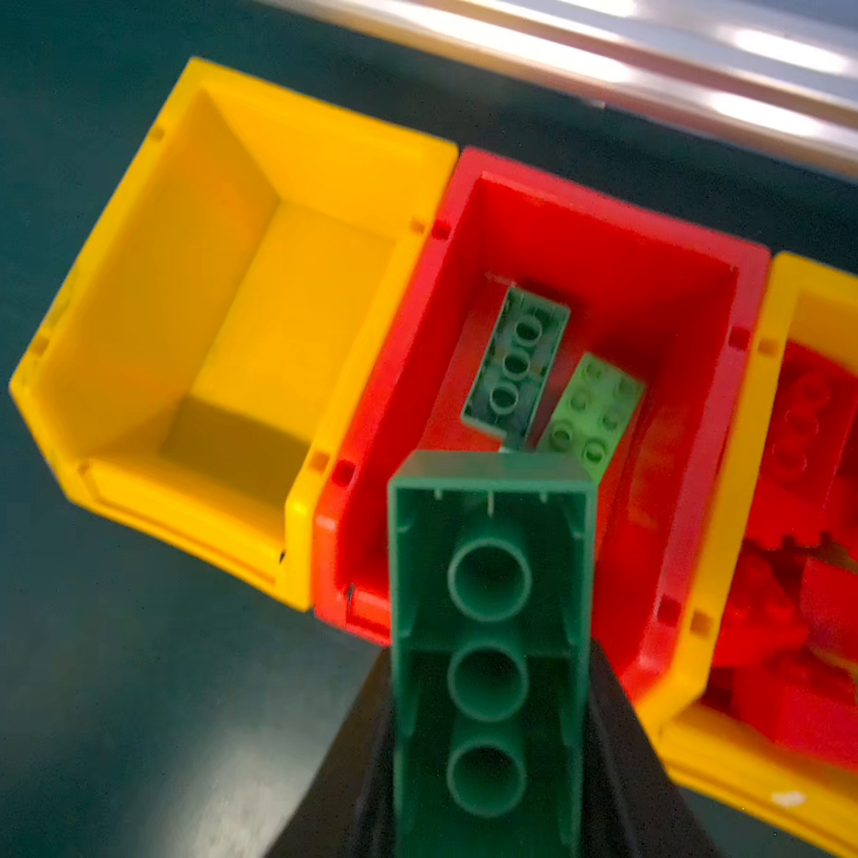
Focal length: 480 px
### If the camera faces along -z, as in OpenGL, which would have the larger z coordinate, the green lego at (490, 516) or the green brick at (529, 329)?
the green lego

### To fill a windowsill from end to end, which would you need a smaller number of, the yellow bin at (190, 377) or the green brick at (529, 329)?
the yellow bin

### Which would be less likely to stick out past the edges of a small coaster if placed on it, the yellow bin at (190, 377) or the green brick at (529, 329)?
the green brick

